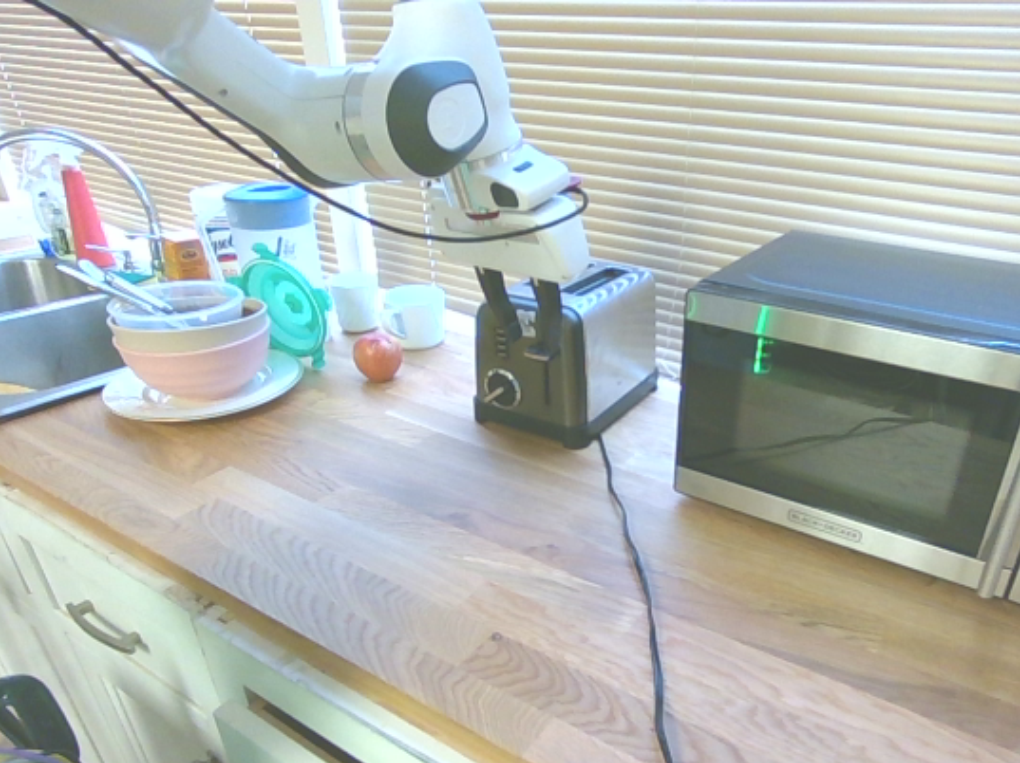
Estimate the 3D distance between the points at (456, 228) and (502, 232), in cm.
7.0
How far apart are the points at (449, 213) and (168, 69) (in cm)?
30.2
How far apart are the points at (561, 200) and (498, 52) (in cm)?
13.3
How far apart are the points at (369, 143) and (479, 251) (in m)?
0.20
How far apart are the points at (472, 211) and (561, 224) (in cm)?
10.5
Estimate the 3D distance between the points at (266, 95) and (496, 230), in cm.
23.1
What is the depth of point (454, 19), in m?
0.62
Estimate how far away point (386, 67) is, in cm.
58.1
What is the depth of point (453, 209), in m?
0.78
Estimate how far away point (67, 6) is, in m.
0.41
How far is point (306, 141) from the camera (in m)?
0.63
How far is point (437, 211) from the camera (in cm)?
79.6
